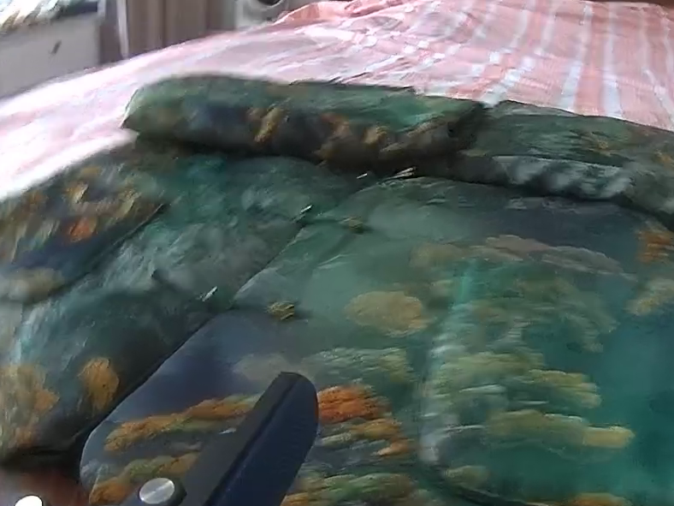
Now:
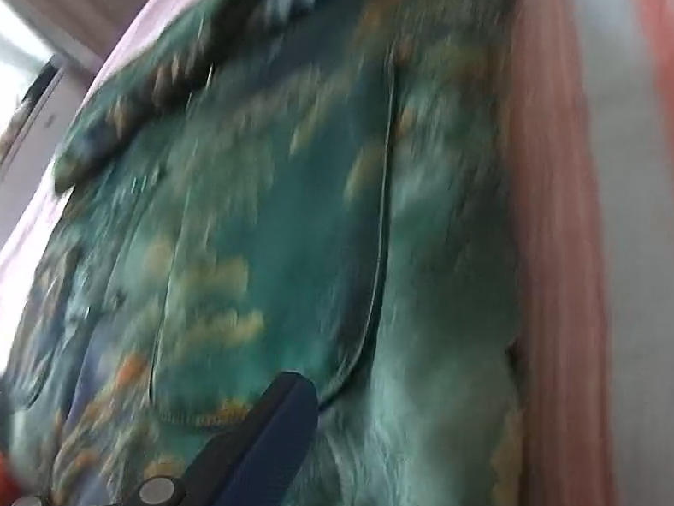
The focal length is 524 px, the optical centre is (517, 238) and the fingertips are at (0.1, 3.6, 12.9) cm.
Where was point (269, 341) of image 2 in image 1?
[645, 455]
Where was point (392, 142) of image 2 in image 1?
out of view
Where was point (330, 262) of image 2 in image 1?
out of view
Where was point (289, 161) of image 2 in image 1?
[630, 317]
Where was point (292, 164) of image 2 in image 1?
[634, 321]
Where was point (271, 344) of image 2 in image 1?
[650, 459]
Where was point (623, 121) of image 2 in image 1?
out of view
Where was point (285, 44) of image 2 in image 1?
[530, 206]
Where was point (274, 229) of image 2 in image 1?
[628, 364]
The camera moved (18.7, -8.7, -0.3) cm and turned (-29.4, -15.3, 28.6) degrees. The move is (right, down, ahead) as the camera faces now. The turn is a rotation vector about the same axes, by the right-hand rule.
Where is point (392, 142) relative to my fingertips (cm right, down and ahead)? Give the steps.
In image 1: out of view, so can't triangulate
Depth by eye ~ 17.7 cm
Right of the camera ~ -4.4 cm
Down from the camera ~ -3.3 cm
Offset = (right, down, depth) - fingertips = (-4.4, -3.3, 17.7) - (0.1, 3.6, 12.9) = (-4.5, -6.9, 4.8) cm
Between the fingers? no
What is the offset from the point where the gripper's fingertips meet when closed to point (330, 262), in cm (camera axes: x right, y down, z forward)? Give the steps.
In image 1: out of view, so can't triangulate
Depth by eye ~ 16.2 cm
Right of the camera ~ -6.1 cm
Down from the camera ~ 0.8 cm
Offset = (right, down, depth) - fingertips = (-6.1, 0.8, 16.2) - (0.1, 3.6, 12.9) = (-6.2, -2.8, 3.3) cm
Between the fingers? no
